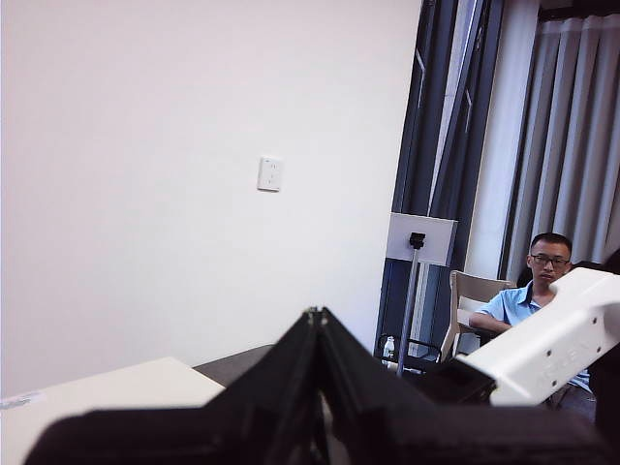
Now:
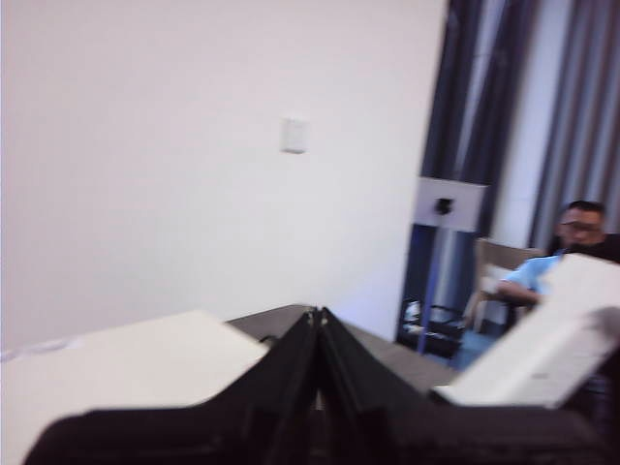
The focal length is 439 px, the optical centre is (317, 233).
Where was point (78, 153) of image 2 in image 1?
[50, 195]
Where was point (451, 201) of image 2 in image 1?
[424, 236]
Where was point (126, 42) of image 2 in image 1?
[102, 87]
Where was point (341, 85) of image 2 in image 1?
[315, 127]
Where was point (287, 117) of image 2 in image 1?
[262, 157]
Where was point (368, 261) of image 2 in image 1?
[344, 296]
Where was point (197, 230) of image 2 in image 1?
[170, 270]
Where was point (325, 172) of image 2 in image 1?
[300, 210]
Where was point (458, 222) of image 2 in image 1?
[431, 256]
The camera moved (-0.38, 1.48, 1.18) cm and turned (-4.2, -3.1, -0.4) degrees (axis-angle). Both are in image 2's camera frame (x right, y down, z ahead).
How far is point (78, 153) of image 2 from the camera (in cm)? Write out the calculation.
Match in image 1: (50, 195)
Lens distortion: small
With the camera's turn undone = (50, 195) rotated by (4.2, 3.1, 0.4) degrees = (80, 162)
Shift in y = 162 - 153 = 9 px, too small to triangulate
Estimated depth ~ 79.0 cm
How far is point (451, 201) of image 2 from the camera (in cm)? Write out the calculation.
Match in image 1: (424, 236)
Lens distortion: small
With the camera's turn undone = (424, 236) rotated by (4.2, 3.1, 0.4) degrees = (450, 204)
Shift in y = 204 - 201 = 3 px, too small to triangulate
Estimated depth ~ 195.6 cm
